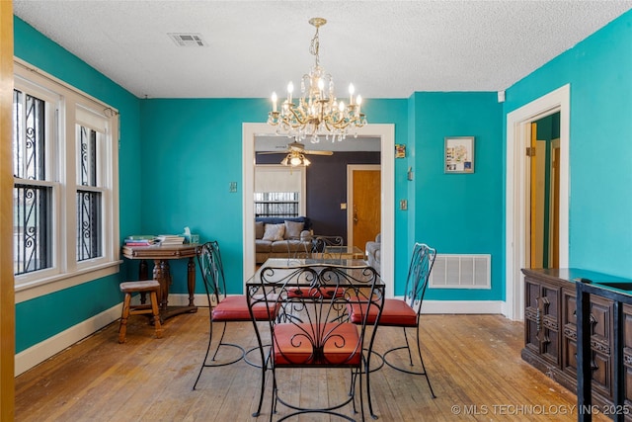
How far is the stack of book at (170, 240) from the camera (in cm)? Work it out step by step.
Edges: (156, 239), (184, 239)
Real span ≈ 30.3 cm
Span in pixels = 184 − 156 = 28 px
Focal length ≈ 400 px
Distance from the camera = focal length × real span ÷ span in pixels = 400 × 30.3 ÷ 28 = 432.9 cm
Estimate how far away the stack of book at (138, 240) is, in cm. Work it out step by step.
Edges: (124, 240), (155, 240)
Real span ≈ 33.3 cm
Span in pixels = 155 − 124 = 31 px
Distance from the camera = focal length × real span ÷ span in pixels = 400 × 33.3 ÷ 31 = 429.7 cm
